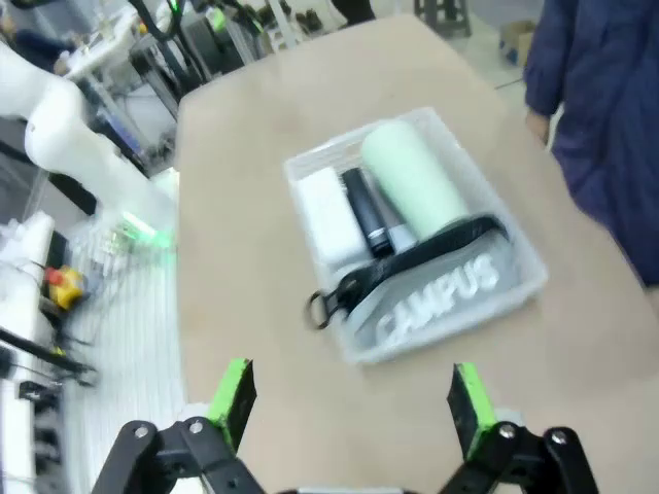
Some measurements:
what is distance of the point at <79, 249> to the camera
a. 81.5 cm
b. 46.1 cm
a
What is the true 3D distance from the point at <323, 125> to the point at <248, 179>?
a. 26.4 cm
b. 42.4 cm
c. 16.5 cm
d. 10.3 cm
c
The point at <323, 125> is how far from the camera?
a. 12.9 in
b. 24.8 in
b
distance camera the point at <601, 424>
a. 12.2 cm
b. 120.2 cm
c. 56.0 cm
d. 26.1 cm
d
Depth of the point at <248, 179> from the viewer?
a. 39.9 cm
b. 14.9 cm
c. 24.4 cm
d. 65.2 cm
d
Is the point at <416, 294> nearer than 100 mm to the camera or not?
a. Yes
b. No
b
